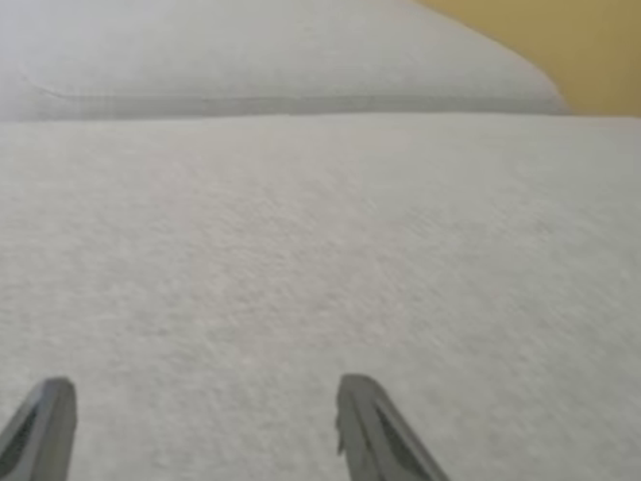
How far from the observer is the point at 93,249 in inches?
8.39

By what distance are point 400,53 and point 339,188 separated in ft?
1.362

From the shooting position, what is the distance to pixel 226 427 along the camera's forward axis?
0.510 ft

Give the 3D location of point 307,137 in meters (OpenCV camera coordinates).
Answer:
(-0.008, -0.051, 0.346)

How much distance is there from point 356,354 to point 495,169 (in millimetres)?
183

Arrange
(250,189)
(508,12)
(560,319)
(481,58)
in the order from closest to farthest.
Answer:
(560,319) → (250,189) → (481,58) → (508,12)

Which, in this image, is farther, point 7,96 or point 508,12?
point 508,12

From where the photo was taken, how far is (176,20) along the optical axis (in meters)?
0.618

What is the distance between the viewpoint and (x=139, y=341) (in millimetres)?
176

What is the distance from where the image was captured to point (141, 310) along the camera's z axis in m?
0.188

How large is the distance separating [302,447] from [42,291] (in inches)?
3.62

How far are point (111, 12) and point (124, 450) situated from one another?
55.9cm

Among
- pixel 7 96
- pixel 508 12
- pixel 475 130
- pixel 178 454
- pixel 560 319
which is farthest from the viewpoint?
pixel 508 12

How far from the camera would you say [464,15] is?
0.933m

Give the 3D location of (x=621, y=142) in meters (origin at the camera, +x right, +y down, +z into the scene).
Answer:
(0.177, -0.056, 0.443)

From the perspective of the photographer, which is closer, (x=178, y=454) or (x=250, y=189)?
(x=178, y=454)

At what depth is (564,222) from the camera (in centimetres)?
30.3

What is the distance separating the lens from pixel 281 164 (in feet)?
1.008

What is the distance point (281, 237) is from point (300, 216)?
0.064 ft

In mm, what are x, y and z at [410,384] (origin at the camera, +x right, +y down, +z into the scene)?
(24, 39, 184)

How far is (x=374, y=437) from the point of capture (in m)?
0.090

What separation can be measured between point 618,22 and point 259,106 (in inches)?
15.43

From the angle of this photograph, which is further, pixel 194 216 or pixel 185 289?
pixel 194 216
